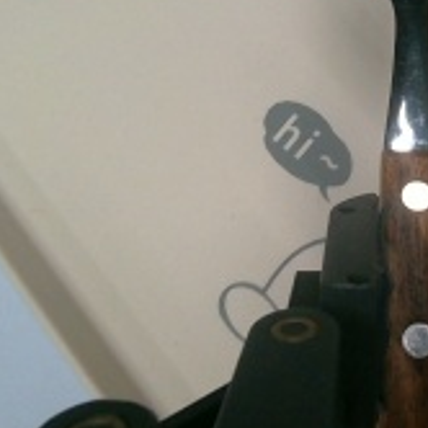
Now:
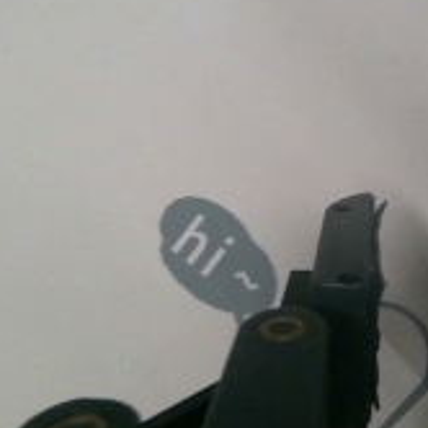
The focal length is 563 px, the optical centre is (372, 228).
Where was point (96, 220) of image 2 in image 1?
[216, 117]
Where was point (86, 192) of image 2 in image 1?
[209, 96]
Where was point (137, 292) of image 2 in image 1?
[246, 169]
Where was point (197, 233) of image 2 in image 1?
[292, 127]
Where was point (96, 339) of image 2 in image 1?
[215, 202]
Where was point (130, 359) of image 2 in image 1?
[240, 218]
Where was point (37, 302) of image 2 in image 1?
[171, 176]
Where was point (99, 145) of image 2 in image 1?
[219, 62]
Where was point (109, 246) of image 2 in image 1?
[226, 136]
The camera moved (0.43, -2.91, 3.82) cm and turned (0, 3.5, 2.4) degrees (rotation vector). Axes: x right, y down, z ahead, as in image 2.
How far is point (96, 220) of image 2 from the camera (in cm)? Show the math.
In image 1: (216, 117)
Lens distortion: small
Without the rotation = (216, 117) rotated by (0, -3.5, -2.4) degrees = (174, 122)
Shift in y = 122 - 220 = -98 px
Pixels from centre = 122 - 228 = -106 px
Depth = (focal length * move down - pixels from centre * move ahead) / shift = (563 * (-2.91) - (-106) * 3.82) / (-98) = (-1638.33 - (-404.92)) / (-98) = -1233.41 / (-98) = 12.6 cm
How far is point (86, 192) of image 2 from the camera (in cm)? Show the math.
In image 1: (209, 96)
Lens distortion: small
Without the rotation = (209, 96) rotated by (0, -3.5, -2.4) degrees = (165, 101)
Shift in y = 101 - 192 = -91 px
Pixels from centre = 101 - 228 = -127 px
Depth = (focal length * move down - pixels from centre * move ahead) / shift = (563 * (-2.91) - (-127) * 3.82) / (-91) = (-1638.33 - (-485.14)) / (-91) = -1153.19 / (-91) = 12.7 cm
